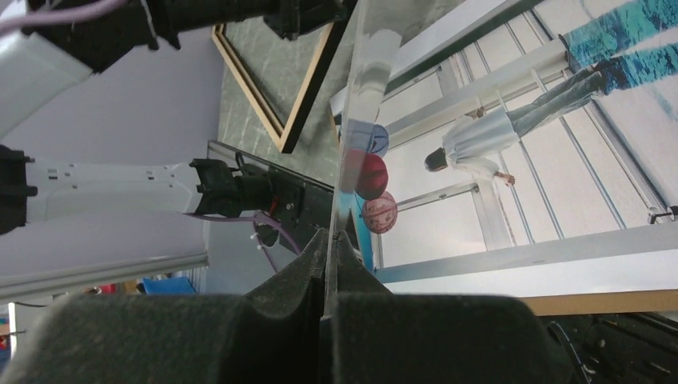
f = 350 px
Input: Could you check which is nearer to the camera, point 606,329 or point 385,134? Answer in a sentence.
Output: It looks like point 606,329 is nearer.
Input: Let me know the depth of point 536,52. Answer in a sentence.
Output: I'd estimate 12.2 inches.
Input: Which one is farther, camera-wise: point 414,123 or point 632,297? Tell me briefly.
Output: Farther: point 414,123
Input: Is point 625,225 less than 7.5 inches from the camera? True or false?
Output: false
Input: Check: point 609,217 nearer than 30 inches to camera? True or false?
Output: true
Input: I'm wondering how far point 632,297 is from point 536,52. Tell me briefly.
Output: 8.5 inches or so.
